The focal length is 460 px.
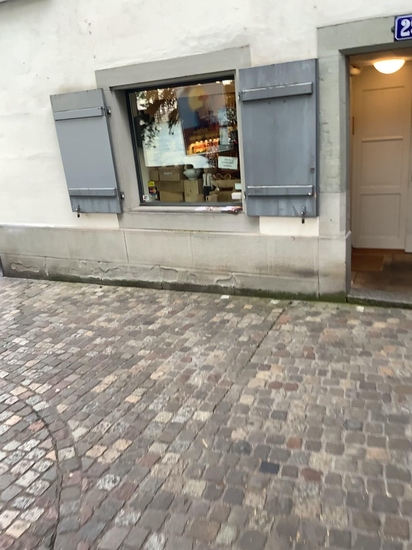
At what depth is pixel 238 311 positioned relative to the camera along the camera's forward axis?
4.05 meters

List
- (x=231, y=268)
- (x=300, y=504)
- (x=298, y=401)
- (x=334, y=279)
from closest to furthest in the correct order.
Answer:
(x=300, y=504)
(x=298, y=401)
(x=334, y=279)
(x=231, y=268)

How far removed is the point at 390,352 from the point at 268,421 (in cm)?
109

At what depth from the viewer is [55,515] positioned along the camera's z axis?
6.57ft

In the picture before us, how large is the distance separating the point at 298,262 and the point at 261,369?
1.41 meters

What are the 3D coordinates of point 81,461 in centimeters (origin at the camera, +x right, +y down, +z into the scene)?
(-63, 98, 232)

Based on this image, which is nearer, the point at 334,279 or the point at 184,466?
the point at 184,466

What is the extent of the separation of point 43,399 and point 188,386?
96 cm

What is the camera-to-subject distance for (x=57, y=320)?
4301 millimetres

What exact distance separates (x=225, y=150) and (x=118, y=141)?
3.59 ft

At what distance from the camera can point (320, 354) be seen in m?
3.12

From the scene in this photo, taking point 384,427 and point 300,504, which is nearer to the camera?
point 300,504

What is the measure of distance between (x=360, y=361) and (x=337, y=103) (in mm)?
1988

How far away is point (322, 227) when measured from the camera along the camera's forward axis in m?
3.94

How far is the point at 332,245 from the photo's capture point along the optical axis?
398 centimetres

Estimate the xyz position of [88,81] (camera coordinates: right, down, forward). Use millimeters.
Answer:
(-1152, -1841, 4492)

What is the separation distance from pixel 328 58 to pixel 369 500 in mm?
3014

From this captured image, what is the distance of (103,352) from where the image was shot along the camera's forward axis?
3.53 metres

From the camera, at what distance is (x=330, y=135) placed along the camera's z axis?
365 centimetres

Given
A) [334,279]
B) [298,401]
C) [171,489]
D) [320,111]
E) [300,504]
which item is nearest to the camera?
[300,504]

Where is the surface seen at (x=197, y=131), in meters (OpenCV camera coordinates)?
(-0.08, -1.38, 4.56)

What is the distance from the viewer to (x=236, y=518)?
1860 mm

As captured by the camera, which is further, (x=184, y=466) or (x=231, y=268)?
(x=231, y=268)
